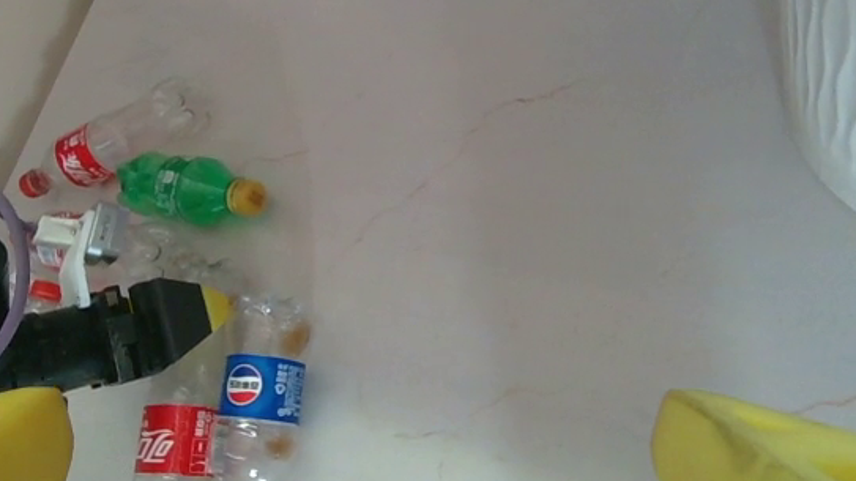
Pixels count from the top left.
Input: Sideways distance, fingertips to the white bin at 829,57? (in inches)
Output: 8.1 in right.
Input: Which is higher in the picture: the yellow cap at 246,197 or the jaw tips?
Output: The yellow cap at 246,197.
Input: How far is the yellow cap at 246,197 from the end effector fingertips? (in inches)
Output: 16.8 in.
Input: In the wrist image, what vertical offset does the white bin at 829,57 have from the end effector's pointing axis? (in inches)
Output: 0.3 in up.
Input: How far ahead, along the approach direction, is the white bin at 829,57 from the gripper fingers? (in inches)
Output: 7.9 in.
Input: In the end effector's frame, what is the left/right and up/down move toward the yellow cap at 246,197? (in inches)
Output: 3.6 in left, 6.2 in down.
